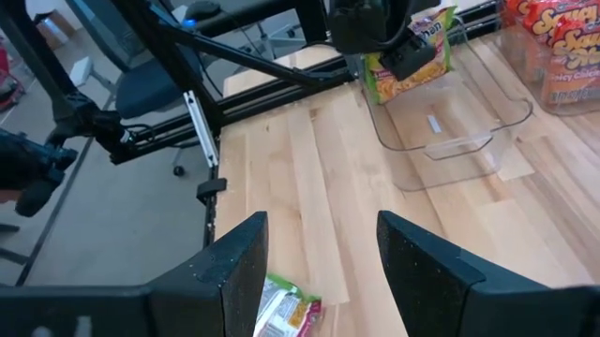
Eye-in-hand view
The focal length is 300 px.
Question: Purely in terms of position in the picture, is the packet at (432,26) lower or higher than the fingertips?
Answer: The packet at (432,26) is higher in the picture.

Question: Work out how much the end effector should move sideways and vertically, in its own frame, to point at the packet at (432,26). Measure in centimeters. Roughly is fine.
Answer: Shift 17 centimeters to the right and 10 centimeters up.

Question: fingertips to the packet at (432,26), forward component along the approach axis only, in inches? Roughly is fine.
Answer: About 14 inches.

